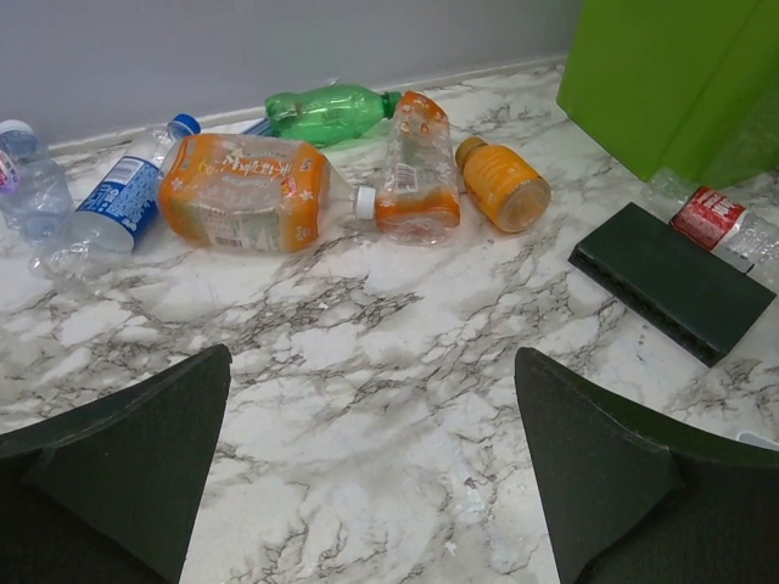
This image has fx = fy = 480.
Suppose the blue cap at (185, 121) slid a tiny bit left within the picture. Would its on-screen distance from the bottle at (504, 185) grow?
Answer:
yes
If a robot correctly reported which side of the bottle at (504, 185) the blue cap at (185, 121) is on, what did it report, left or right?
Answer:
left
